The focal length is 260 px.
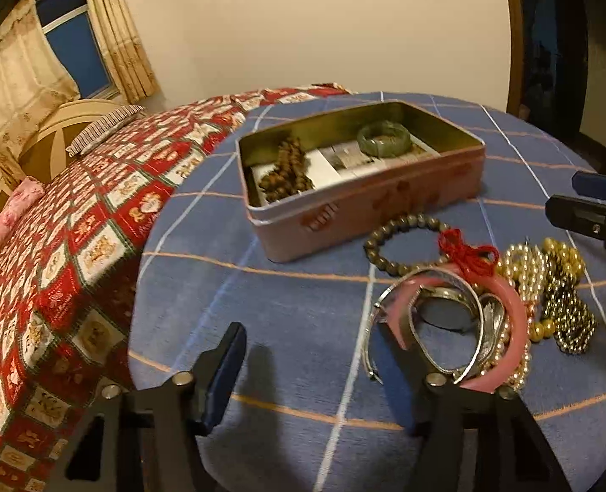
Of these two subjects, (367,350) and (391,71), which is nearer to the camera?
(367,350)

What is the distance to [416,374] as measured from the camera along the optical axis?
7.2 centimetres

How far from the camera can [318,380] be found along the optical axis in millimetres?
114

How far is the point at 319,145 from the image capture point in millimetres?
293

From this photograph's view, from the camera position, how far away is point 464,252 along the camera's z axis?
133 mm

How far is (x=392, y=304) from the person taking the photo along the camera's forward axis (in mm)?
132

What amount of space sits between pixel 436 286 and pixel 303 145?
0.226 meters

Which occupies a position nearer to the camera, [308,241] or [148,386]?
[148,386]

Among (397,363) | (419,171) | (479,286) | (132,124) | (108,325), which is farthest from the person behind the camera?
(132,124)

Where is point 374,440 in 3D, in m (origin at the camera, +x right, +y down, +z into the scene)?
(0.031, 0.084, 0.086)

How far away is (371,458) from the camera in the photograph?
0.263 ft

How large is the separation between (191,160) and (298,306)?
1.117 feet

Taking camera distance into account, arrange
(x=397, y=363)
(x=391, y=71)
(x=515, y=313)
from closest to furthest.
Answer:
(x=397, y=363), (x=515, y=313), (x=391, y=71)

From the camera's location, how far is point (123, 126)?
1344 mm

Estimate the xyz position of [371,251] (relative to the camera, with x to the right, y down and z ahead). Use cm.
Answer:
(4.6, 0.4, 16.9)

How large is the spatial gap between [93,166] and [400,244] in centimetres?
111.2

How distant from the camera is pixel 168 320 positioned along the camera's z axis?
0.496 ft

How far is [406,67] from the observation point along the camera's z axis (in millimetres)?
1057

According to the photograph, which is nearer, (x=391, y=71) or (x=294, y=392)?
(x=294, y=392)

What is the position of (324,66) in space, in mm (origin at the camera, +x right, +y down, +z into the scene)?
(123, -1109, 1321)

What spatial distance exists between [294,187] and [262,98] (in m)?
0.396

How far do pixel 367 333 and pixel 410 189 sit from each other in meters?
0.105

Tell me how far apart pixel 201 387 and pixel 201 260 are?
0.138 metres
